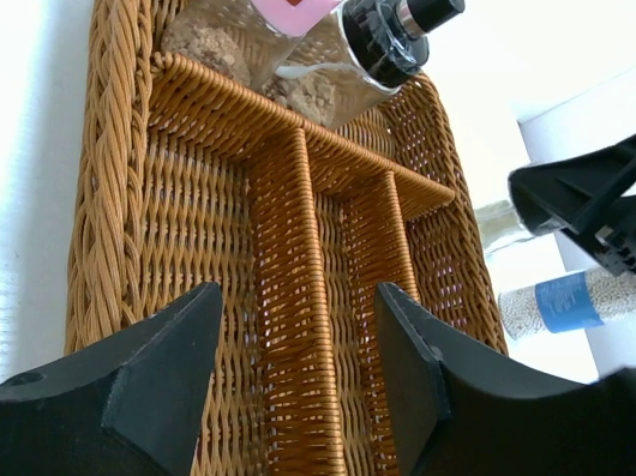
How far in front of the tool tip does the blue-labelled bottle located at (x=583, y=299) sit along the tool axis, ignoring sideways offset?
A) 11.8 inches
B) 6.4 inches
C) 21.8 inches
B

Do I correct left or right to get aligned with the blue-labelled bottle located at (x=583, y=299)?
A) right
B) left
A

